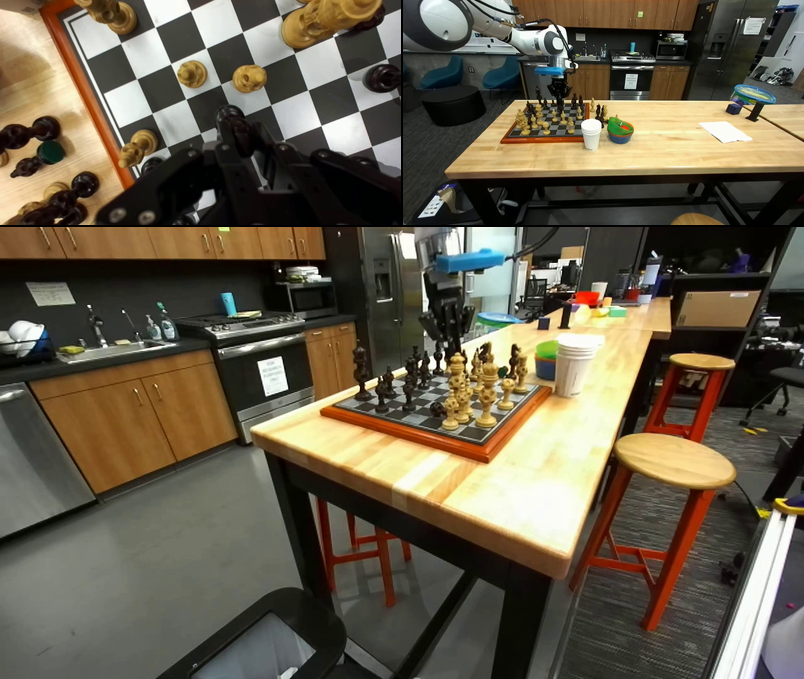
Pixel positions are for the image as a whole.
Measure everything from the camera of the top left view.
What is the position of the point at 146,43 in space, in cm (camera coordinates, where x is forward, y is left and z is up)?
(24.0, 5.7, 7.2)

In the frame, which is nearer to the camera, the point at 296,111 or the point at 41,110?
the point at 296,111

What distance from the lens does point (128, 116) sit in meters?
0.250

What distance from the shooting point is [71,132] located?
0.276 m

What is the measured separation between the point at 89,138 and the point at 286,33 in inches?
9.71

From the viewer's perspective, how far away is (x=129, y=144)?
0.205 metres

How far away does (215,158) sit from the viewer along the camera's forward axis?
0.397 ft

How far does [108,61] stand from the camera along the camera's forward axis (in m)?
0.245

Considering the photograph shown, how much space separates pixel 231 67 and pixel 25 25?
23.8 cm

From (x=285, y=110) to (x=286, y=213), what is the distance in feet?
0.552

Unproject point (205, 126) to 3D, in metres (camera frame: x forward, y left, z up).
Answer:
(0.245, -0.005, -0.016)

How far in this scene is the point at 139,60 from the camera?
242 mm

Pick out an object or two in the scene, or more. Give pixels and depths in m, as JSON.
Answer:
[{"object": "chessboard", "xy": [296, 114], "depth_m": 0.237}]

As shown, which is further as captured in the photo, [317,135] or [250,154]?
[317,135]

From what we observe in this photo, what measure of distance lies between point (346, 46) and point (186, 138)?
18.4cm

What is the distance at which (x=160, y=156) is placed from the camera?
25.3cm

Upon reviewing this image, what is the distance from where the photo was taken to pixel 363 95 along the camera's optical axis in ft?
0.753

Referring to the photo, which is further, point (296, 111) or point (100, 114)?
point (100, 114)
